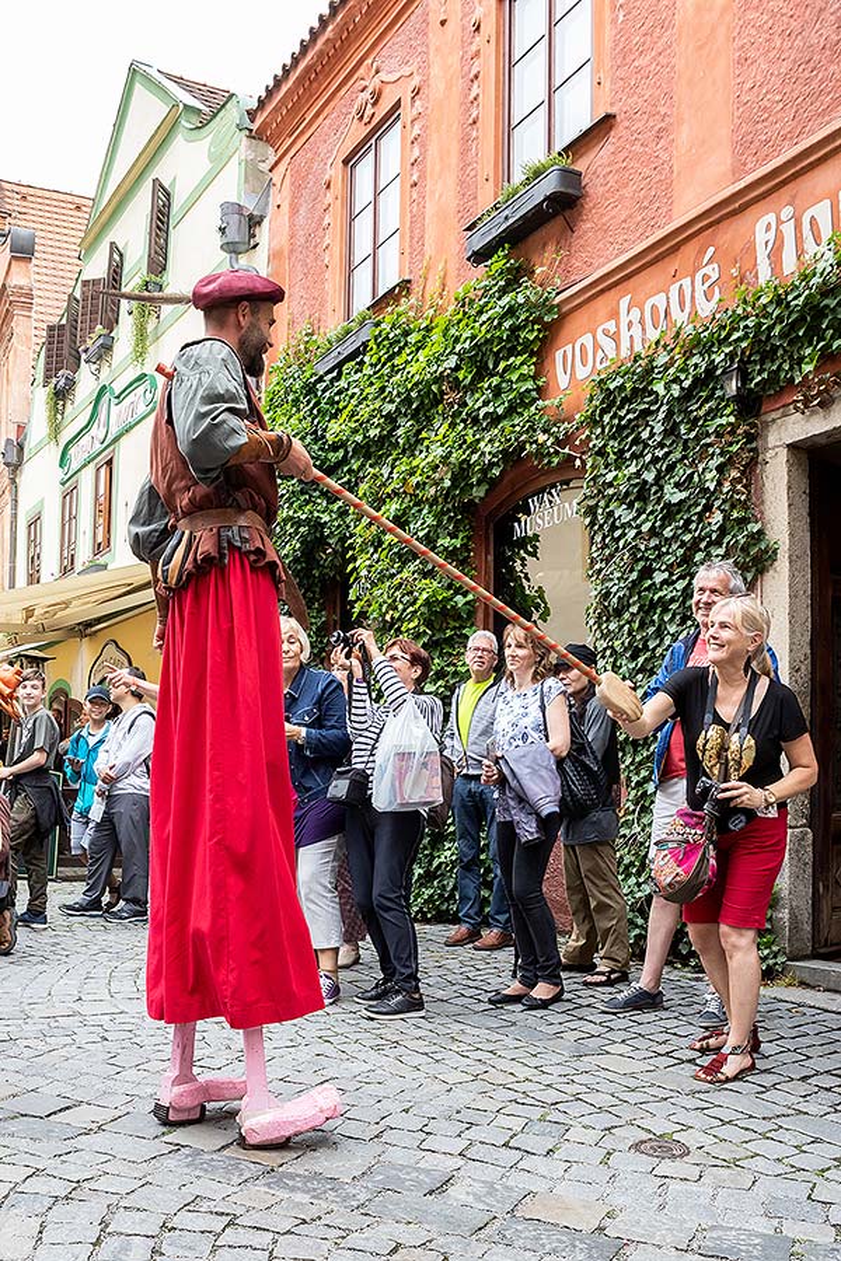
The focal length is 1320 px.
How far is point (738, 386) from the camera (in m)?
6.906
